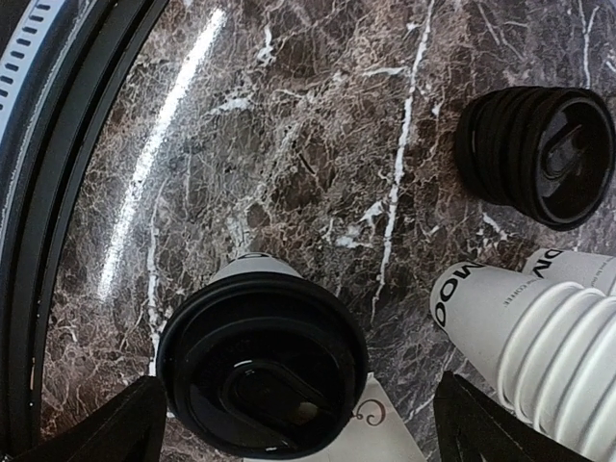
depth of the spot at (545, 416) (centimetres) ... 10.8
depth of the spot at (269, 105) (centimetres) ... 21.2
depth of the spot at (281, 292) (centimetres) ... 11.8
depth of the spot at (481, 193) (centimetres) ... 21.9
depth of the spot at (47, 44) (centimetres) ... 17.3
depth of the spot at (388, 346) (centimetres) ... 25.6
